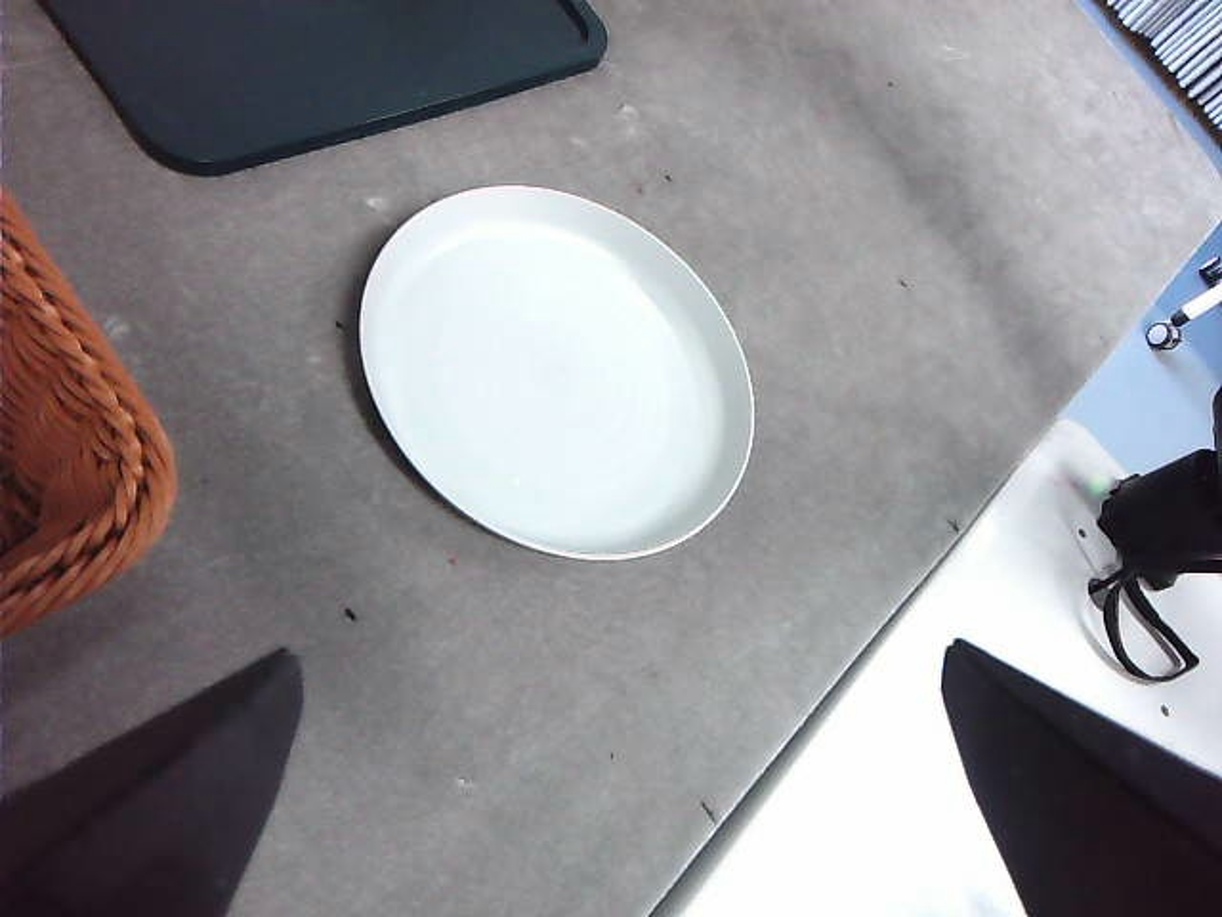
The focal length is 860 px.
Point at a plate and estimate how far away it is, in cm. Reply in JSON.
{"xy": [558, 373], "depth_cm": 39.8}
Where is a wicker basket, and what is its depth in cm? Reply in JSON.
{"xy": [86, 457], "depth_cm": 25.5}
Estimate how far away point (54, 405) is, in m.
0.26
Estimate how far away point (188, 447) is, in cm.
31.6
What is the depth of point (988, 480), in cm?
50.4
